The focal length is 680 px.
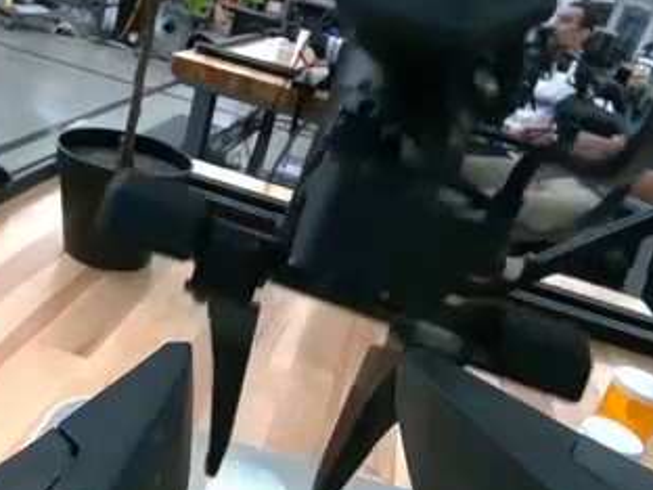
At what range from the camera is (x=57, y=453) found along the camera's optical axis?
66 millimetres

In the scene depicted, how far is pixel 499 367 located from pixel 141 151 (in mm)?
464

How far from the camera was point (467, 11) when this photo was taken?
190mm

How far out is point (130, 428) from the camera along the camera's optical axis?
7.4 cm

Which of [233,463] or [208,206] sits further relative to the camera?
[233,463]

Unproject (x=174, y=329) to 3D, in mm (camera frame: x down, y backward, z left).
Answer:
(67, -524, 121)

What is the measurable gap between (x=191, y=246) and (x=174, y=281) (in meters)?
0.363

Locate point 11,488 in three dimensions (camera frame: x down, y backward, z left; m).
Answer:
(0.023, -0.059, 0.029)

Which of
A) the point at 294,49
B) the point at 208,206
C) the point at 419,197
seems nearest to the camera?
the point at 419,197

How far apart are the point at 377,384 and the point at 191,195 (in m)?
0.099

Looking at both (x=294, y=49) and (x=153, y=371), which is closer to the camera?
(x=153, y=371)

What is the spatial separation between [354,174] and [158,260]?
1.470 ft

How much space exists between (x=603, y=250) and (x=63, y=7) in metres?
5.455

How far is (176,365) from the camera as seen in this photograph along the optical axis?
0.095m

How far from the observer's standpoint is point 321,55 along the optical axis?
7.201ft

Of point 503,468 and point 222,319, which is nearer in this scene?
point 503,468

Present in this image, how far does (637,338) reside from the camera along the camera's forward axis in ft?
2.459

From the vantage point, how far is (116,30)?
209.29 inches

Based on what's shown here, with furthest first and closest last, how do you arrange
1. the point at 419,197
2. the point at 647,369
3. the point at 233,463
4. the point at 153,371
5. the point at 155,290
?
the point at 647,369, the point at 155,290, the point at 233,463, the point at 419,197, the point at 153,371

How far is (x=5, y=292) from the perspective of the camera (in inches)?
19.73

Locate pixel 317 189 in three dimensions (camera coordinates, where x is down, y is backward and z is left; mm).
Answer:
(-18, -222, 4)

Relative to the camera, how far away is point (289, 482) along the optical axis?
1.027 ft

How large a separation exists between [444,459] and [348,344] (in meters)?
0.500
